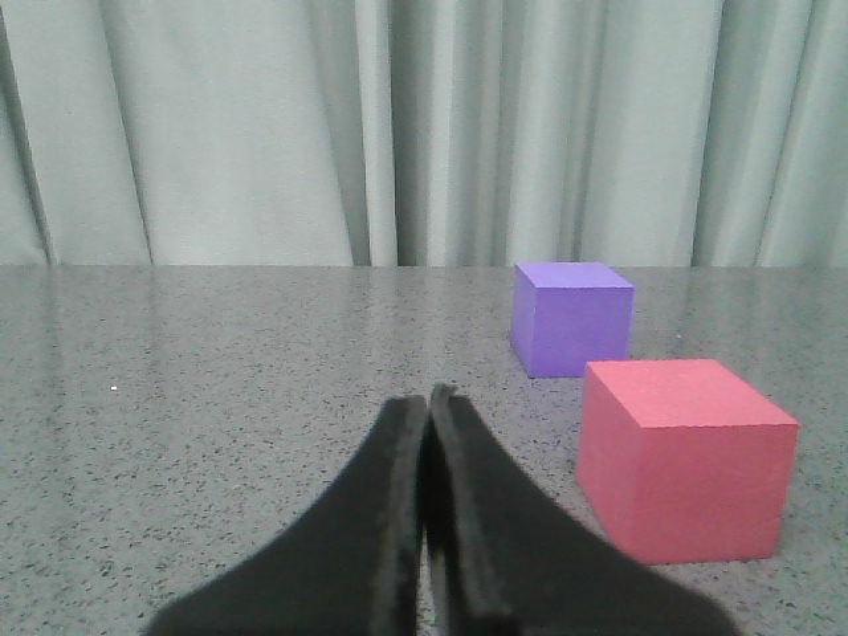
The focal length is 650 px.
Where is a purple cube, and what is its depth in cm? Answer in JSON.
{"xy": [571, 316], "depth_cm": 39.8}
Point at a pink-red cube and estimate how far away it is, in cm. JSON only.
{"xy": [681, 456], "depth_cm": 23.6}
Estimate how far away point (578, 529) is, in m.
0.074
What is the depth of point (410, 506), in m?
0.081
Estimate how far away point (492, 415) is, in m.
0.361
